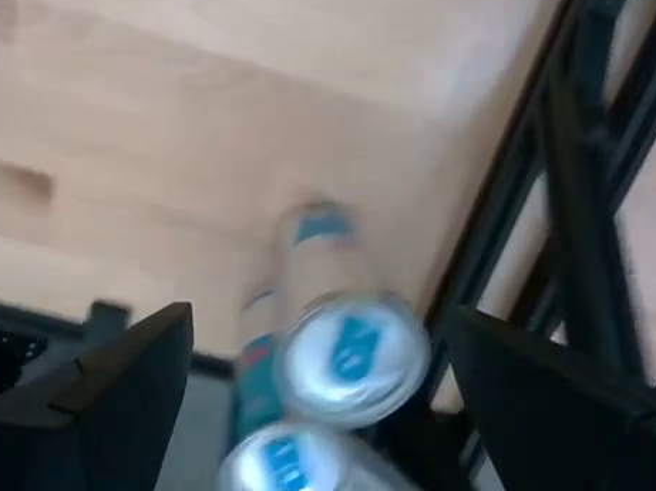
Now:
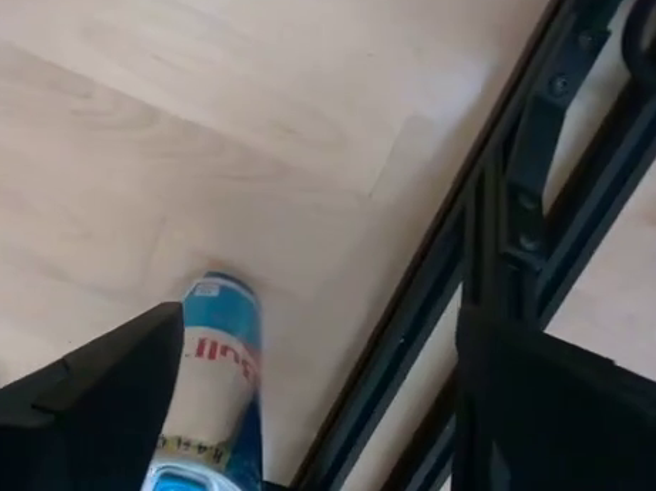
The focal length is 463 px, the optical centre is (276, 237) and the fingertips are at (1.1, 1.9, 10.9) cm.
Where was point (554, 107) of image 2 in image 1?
[605, 17]
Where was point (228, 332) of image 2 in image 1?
[339, 234]
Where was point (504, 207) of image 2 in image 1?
[571, 105]
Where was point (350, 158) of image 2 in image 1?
[422, 90]
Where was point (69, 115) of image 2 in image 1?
[181, 82]
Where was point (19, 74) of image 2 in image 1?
[138, 51]
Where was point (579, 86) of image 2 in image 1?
out of view
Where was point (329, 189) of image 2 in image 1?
[406, 119]
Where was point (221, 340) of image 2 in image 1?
[334, 239]
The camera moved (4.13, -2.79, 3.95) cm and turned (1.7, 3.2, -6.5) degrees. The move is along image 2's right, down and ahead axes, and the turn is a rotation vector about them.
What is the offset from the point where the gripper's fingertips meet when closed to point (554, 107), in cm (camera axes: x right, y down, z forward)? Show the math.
Same point in image 1: (605, 17)
Lens distortion: small, but the point shifts too little to triangulate reliably
Depth by eye ~ 20.2 cm
Right of the camera ~ 12.3 cm
Down from the camera ~ -5.7 cm
Offset = (right, down, depth) - fingertips = (12.3, -5.7, 20.2) - (1.1, 1.9, 10.9) = (11.2, -7.6, 9.3) cm
Is that point where the fingertips would close? no
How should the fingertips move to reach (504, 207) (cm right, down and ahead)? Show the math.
Same point in image 1: (571, 105)
Lens distortion: small
Without the rotation = (571, 105) rotated by (-1.7, -3.2, 6.5) degrees = (546, 155)
Disparity in y = 155 - 207 = -52 px
Pixels from centre = 155 - 237 = -82 px
Depth = (focal length * move down - pixels from centre * move ahead) / disparity = (463 * (-2.79) - (-82) * 3.95) / (-52) = (-1291.77 - (-323.9)) / (-52) = -967.87 / (-52) = 18.6 cm
Right of the camera = (x - centre x) * depth / focal length = (504 - 276) * 18.6 / 463 = 9.2 cm
Down from the camera = (y - centre y) * depth / focal length = (207 - 237) * 18.6 / 463 = -1.2 cm
Offset = (right, down, depth) - fingertips = (9.2, -1.2, 18.6) - (1.1, 1.9, 10.9) = (8.1, -3.1, 7.7) cm
Is that point where the fingertips would close? no
